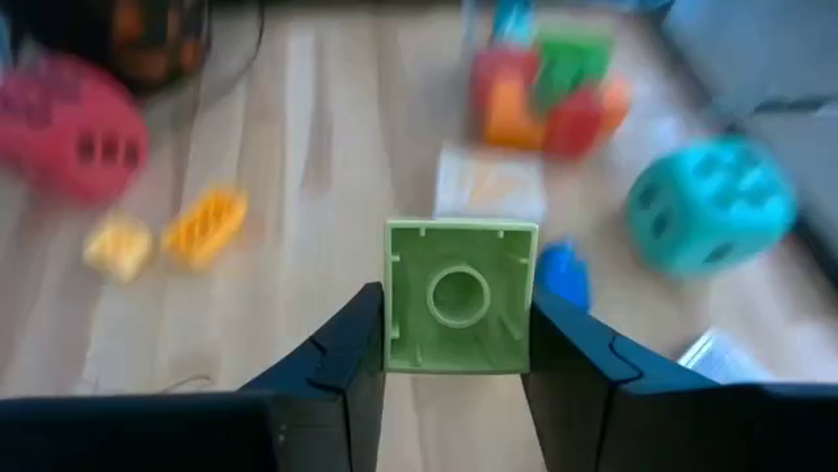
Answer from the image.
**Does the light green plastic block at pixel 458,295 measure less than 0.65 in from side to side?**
No.

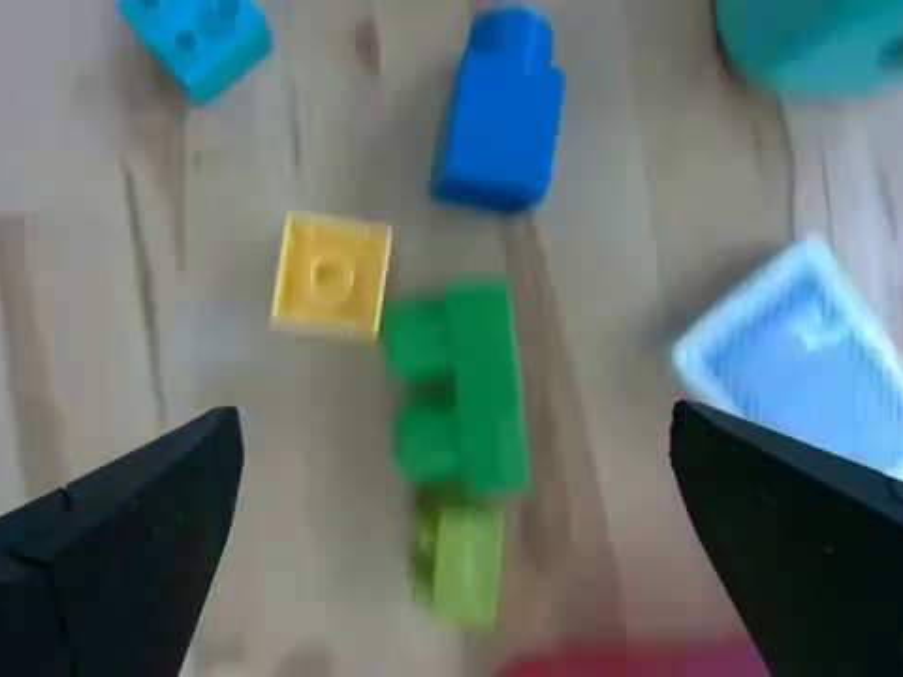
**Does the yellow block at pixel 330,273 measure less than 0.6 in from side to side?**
No.

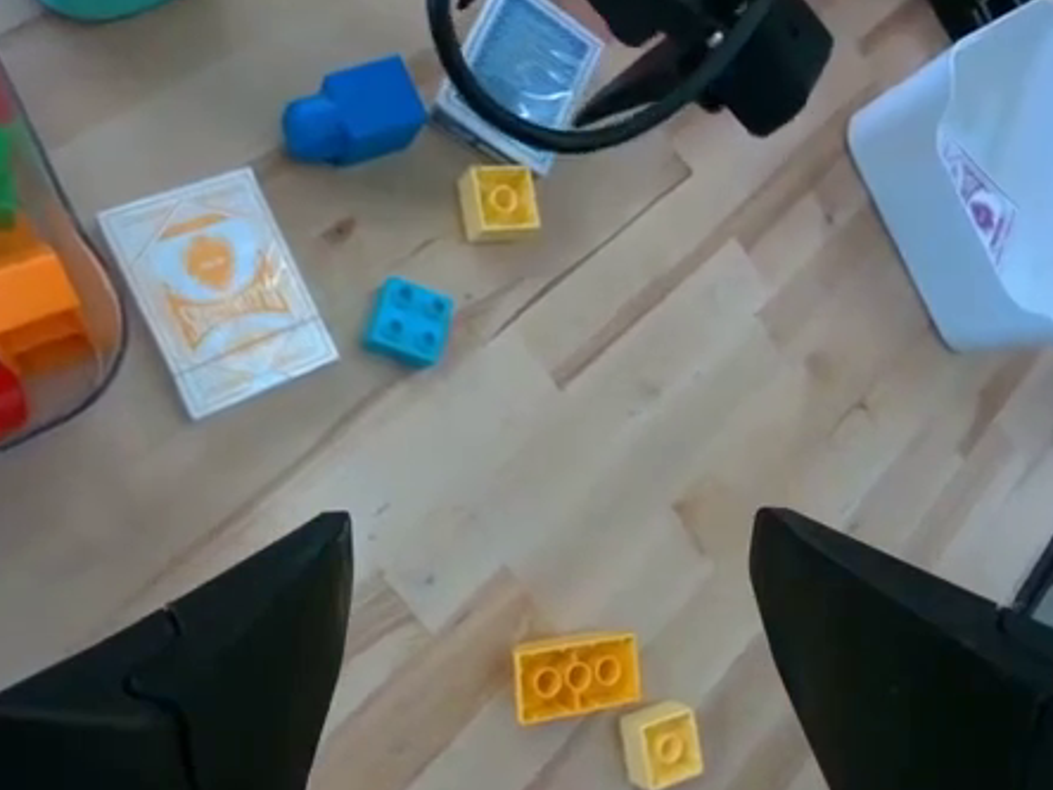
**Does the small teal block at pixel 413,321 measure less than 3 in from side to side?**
Yes.

